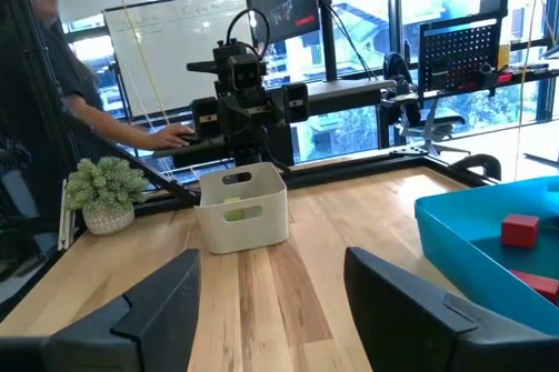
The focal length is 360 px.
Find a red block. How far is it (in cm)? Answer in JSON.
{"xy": [520, 225], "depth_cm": 41.1}
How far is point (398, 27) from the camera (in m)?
3.308
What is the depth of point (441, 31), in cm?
214.0
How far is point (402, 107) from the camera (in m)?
2.574
